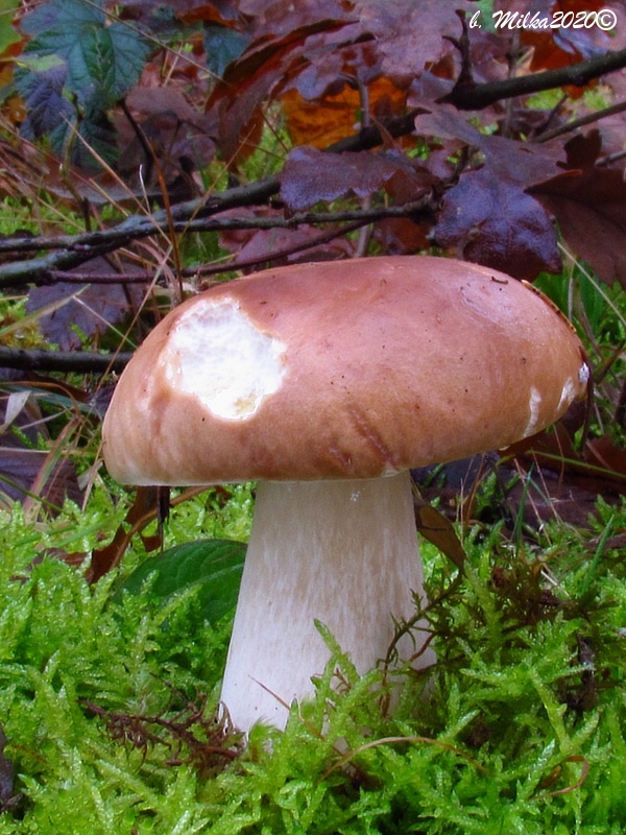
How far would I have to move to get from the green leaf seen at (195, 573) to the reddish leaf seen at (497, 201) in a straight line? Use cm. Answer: roughly 14.7 centimeters
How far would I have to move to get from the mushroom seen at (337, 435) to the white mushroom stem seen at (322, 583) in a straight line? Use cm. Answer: roughly 6.4 centimeters
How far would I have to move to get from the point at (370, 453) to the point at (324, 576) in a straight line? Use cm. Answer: roughly 6.1 centimeters
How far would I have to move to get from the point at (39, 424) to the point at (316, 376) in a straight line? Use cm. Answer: roughly 29.8 centimeters
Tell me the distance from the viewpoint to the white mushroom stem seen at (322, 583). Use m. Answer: roughly 0.287 meters
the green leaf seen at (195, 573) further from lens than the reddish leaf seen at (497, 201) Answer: yes
